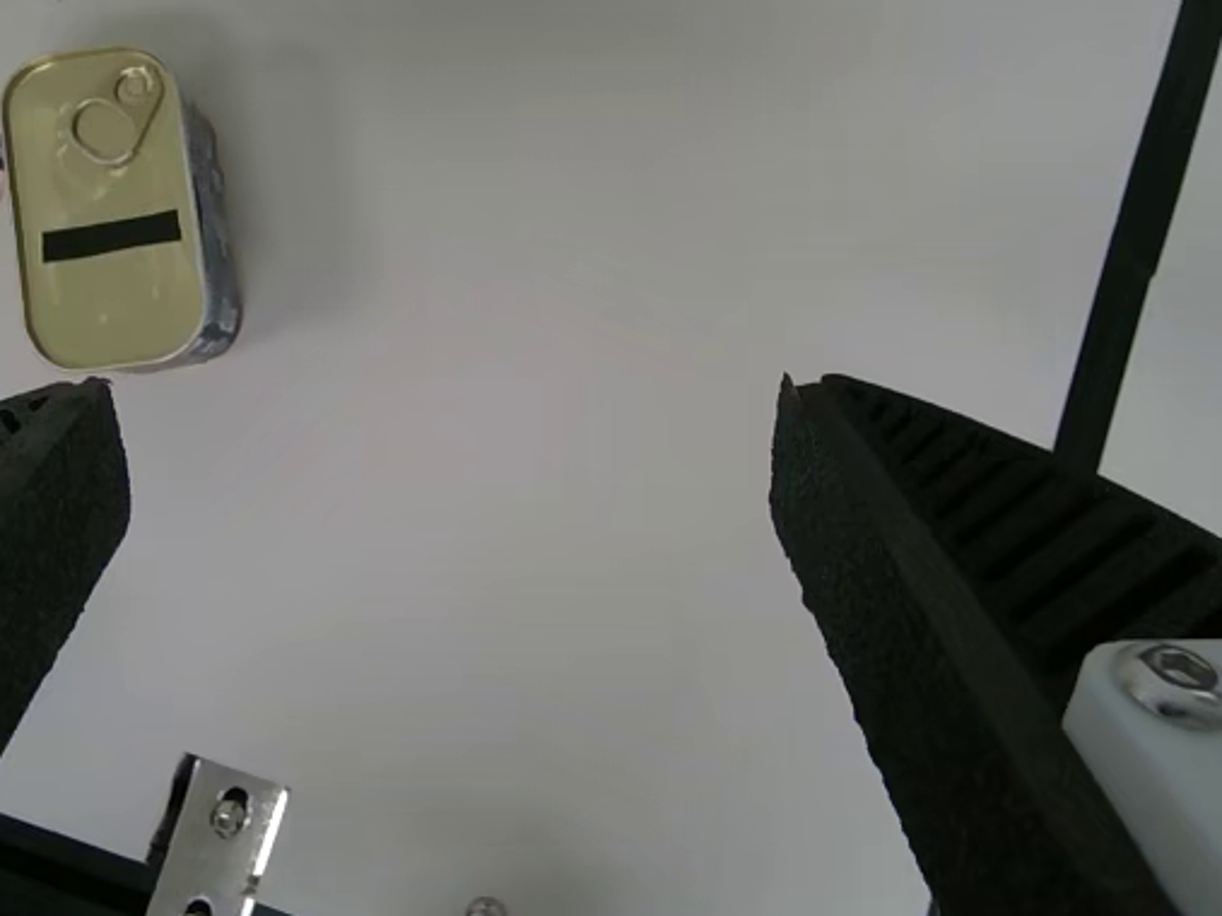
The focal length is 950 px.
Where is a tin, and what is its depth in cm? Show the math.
Pixel: (126, 273)
Endpoints: (101, 50), (139, 368)
Span in pixels = sqrt((139 - 101)^2 + (368 - 50)^2) = 320 px
Physical span ≈ 9.9 cm
Depth = focal length * physical span / span in pixels = 950 * 9.9 / 320 = 29.4 cm
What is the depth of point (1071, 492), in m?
0.09
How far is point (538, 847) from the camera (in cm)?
31.9
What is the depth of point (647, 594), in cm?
32.6
